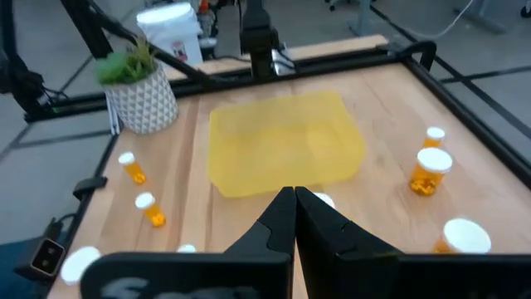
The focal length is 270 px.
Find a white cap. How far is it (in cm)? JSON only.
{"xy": [80, 260], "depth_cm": 33.5}
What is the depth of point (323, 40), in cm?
271.7
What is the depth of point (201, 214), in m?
0.44
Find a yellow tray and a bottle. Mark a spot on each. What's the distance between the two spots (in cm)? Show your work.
Yellow tray: pixel (286, 140), depth: about 53.9 cm
Bottle: pixel (434, 159), depth: about 38.1 cm
Difference in the image plane: about 20.2 cm
Depth difference = 53.9 - 38.1 = 15.8 cm
Straight-line distance = sqrt(difference in the image plane^2 + depth difference^2) = sqrt(20.2^2 + 15.8^2) = 25.6 cm
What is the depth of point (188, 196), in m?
0.47
